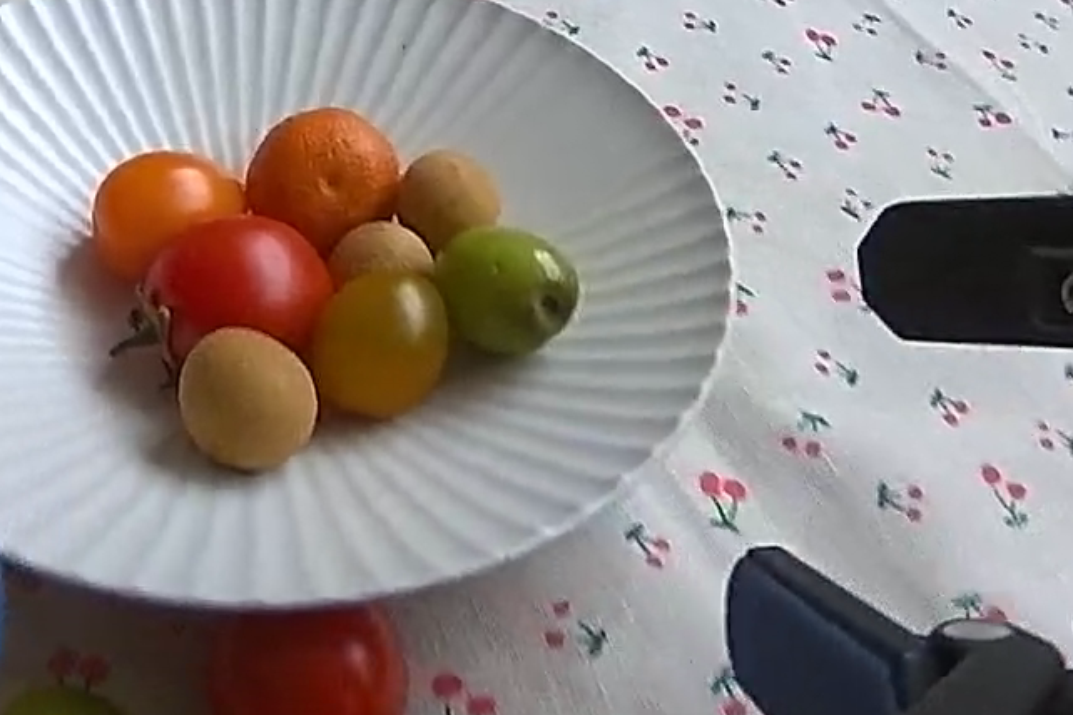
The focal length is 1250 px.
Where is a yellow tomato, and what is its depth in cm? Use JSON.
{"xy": [380, 341], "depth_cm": 25.4}
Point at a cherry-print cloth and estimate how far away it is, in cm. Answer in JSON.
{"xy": [905, 127], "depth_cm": 38.9}
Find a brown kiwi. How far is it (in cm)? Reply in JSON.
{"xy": [248, 395], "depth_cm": 23.8}
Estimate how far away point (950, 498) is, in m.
0.273
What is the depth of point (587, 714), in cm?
23.1
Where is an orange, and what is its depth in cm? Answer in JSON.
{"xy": [321, 177], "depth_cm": 28.8}
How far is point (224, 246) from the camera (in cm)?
26.2
